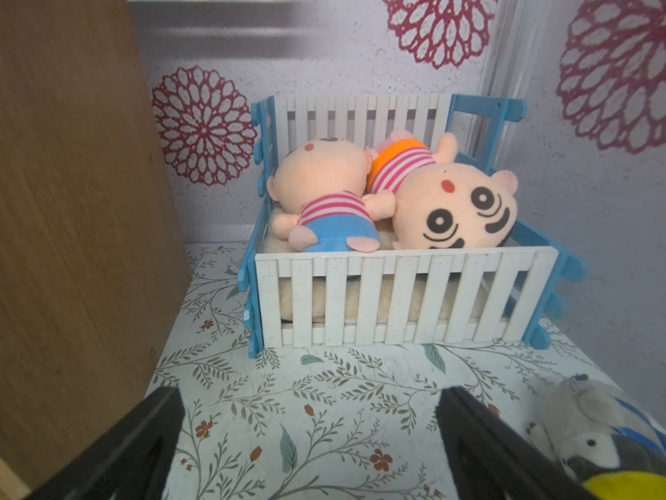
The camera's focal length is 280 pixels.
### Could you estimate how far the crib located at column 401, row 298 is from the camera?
27.3 cm

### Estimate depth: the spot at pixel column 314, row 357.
28.2 cm

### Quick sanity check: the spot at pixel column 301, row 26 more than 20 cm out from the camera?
Yes

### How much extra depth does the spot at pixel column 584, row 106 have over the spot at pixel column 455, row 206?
7.1 cm

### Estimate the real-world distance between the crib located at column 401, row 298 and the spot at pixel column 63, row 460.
26.0 cm

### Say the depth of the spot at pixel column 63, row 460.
14.6 cm

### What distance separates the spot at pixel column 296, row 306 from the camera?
26.5 cm

